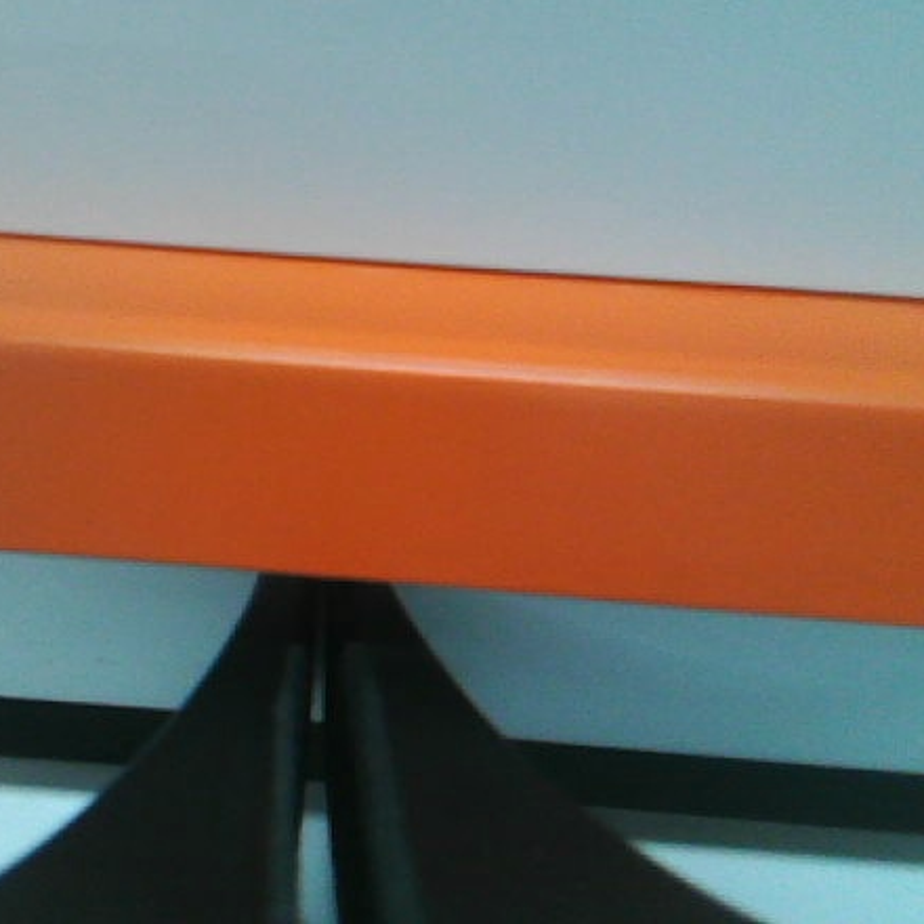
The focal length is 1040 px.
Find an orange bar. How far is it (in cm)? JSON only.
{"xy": [603, 439], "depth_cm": 7.8}
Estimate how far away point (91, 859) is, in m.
0.064
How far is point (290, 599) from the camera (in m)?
0.107
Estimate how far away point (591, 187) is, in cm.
8.8
